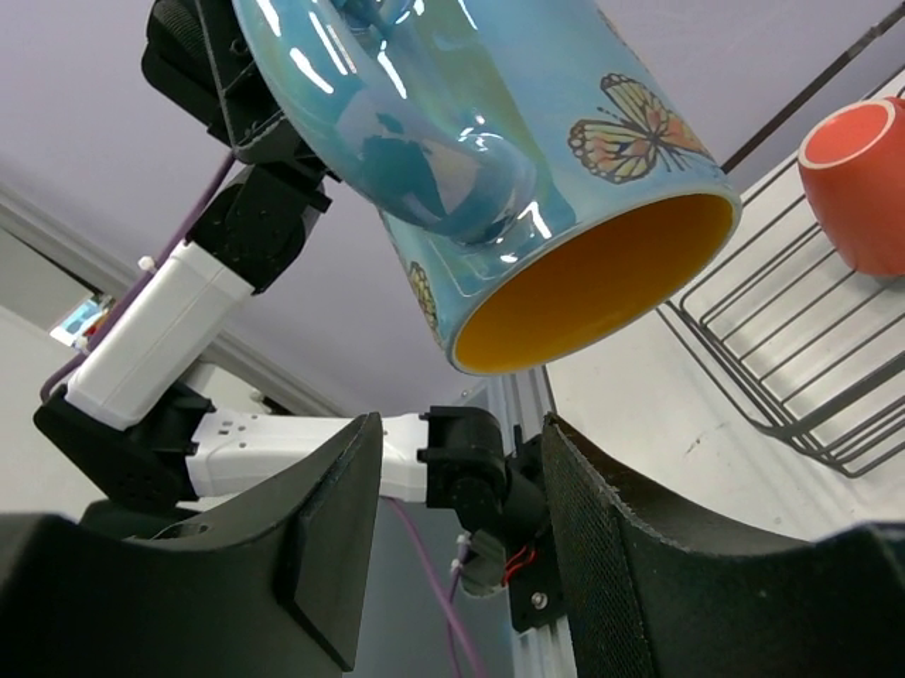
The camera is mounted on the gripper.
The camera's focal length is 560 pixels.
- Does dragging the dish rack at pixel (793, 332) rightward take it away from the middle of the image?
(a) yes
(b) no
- (a) yes
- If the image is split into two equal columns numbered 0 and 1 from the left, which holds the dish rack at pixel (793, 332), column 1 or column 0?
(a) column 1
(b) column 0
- (a) column 1
